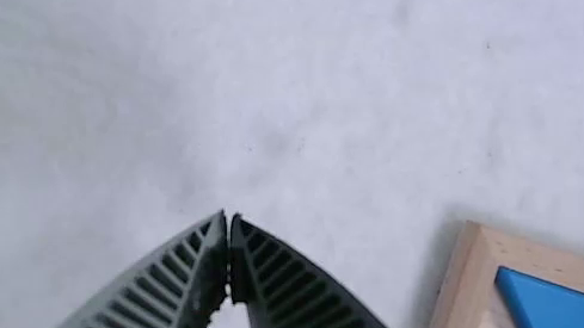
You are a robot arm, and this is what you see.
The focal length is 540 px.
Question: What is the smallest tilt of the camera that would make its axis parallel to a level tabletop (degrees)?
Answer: 81

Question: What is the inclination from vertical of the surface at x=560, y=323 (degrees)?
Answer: 88

